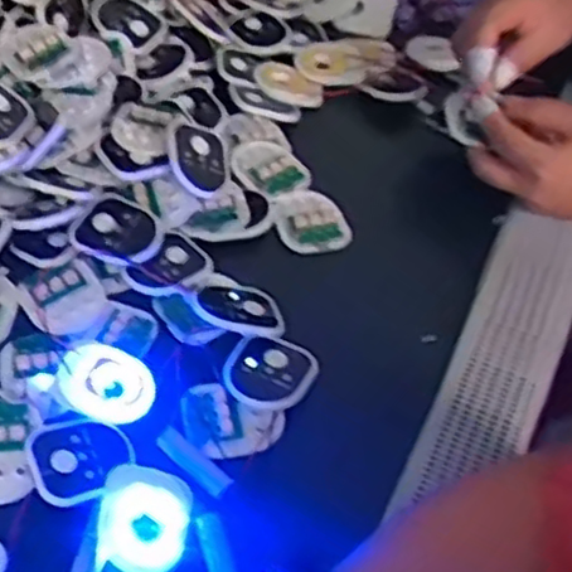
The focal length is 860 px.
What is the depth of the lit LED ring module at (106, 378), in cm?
50.7
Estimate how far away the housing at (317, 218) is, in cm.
62.4
